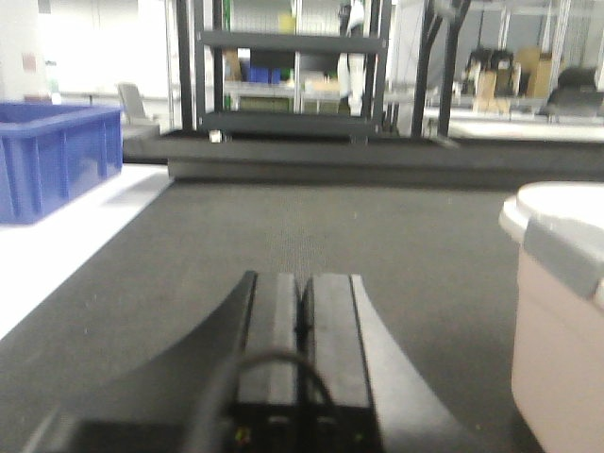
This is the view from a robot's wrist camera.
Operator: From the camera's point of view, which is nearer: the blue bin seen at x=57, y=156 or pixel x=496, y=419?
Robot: Pixel x=496, y=419
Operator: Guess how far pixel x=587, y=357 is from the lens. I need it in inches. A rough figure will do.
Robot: ~10 in
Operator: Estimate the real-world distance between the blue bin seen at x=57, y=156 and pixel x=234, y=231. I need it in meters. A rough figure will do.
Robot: ~0.35 m
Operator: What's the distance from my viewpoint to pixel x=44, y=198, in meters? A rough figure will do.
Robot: ~0.77 m
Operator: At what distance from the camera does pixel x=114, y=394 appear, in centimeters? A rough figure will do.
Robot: ~7 cm
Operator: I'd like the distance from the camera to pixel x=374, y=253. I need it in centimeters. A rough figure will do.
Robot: ~63 cm
